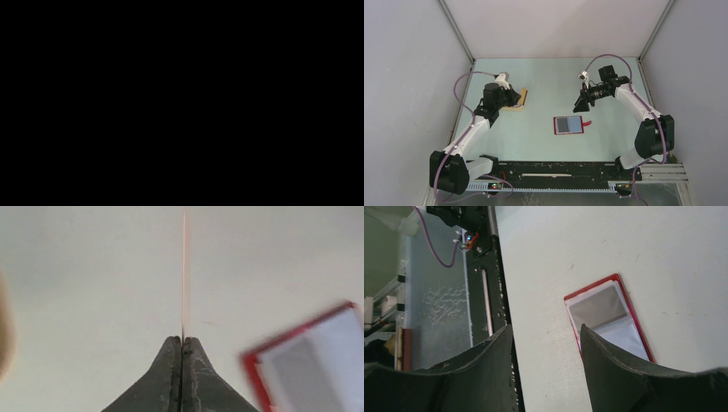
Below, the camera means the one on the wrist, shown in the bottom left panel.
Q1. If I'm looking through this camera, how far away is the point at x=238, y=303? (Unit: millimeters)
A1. Looks like 375 mm.

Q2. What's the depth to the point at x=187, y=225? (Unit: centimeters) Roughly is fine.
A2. Depth: 37 cm.

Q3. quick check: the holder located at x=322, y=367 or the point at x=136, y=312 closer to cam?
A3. That's the point at x=136, y=312.

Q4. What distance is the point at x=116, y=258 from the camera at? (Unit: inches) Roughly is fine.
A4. About 13 in from the camera.

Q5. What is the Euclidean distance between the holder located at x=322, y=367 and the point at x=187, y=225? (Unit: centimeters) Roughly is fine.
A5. Around 18 cm.

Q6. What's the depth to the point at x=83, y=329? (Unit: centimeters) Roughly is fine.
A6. Estimated at 31 cm.

